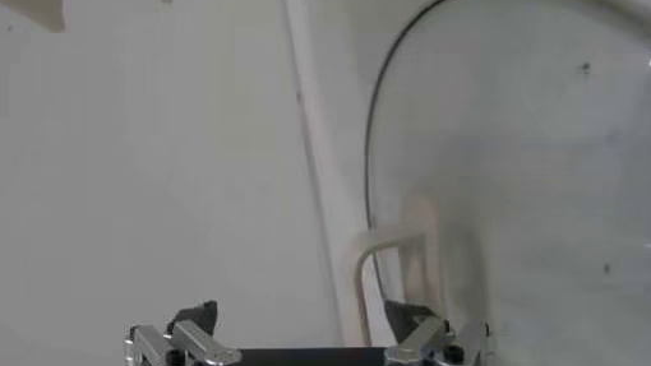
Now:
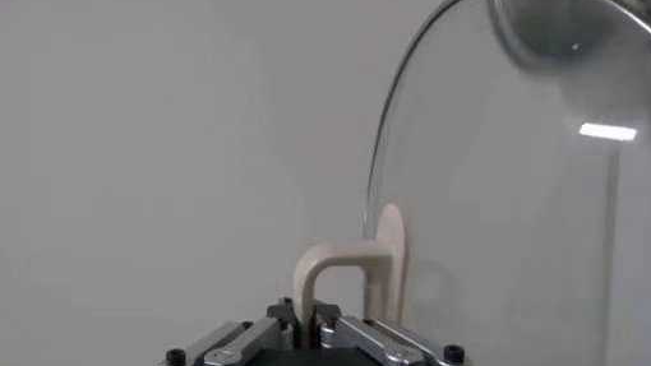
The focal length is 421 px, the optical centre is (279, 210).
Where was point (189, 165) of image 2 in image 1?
out of view
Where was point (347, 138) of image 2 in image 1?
[28, 141]
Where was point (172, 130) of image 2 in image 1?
out of view
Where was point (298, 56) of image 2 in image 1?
out of view
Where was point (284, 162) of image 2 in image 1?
out of view
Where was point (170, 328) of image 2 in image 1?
out of view
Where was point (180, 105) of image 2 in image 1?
out of view
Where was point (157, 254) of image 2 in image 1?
out of view
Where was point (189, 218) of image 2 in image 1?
out of view
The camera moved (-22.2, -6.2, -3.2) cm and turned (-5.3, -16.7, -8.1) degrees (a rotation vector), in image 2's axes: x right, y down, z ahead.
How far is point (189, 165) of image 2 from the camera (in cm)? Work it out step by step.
In image 1: out of view, so can't triangulate
Estimated depth ≈ 63.0 cm
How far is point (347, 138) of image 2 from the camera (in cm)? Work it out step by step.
In image 1: (28, 141)
Lens distortion: small
Corrected for the turn = (28, 141) rotated by (5.3, 16.7, 8.1) degrees = (183, 87)
Disparity in x = 183 − 347 = -164 px
Pixels from centre = 183 − 279 = -96 px
Depth = (focal length × move right − pixels from centre × move ahead) ÷ disparity = (421 × (-22.2) − (-96) × (-3.2)) ÷ (-164) = (-9346.2 − 307.2) ÷ (-164) = -9653.4 ÷ (-164) = 58.9 cm
